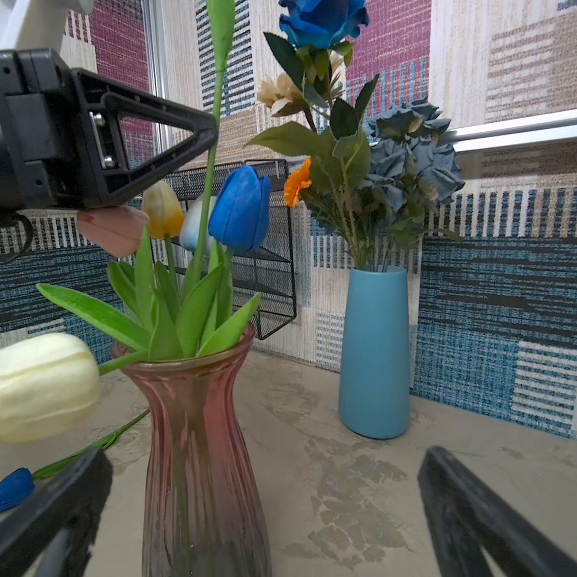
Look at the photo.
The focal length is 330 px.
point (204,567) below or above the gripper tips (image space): below
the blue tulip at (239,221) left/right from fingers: left: 11 millimetres
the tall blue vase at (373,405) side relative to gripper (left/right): right
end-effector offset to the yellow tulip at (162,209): left: 79 millimetres, up: 21 millimetres, forward: 196 millimetres
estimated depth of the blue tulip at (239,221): 173 millimetres
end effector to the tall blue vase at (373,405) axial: 256 millimetres
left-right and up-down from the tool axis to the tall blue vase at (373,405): right: 149 millimetres, down: 243 millimetres
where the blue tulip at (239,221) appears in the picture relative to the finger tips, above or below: above
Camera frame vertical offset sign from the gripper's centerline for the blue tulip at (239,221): up
